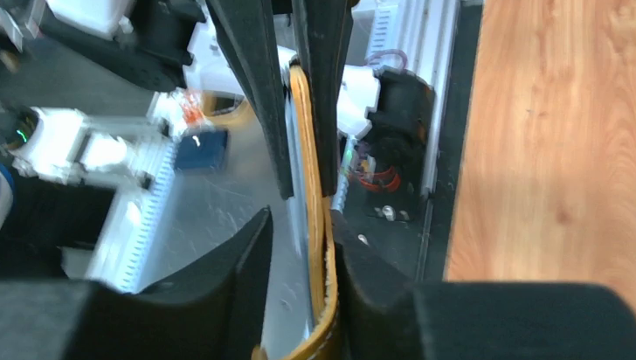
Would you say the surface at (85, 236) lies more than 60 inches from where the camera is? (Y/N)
N

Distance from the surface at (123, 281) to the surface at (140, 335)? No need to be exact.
28 inches

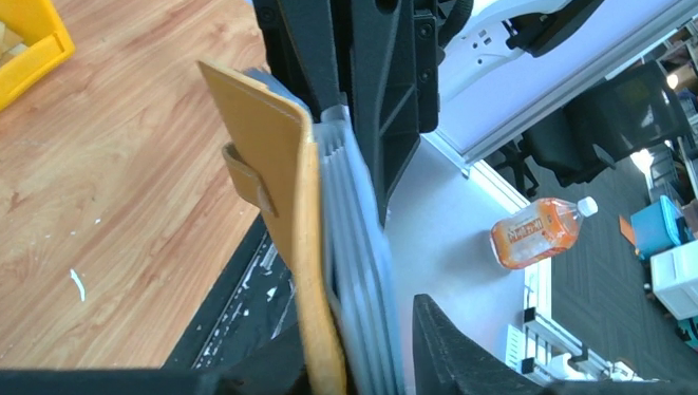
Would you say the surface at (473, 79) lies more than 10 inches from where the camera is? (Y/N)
Y

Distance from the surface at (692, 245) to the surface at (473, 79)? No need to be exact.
136 inches

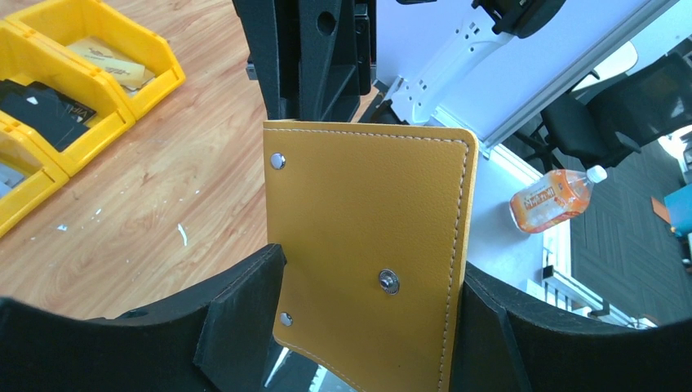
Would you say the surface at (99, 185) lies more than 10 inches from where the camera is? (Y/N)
Y

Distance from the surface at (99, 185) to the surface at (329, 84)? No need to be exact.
17 inches

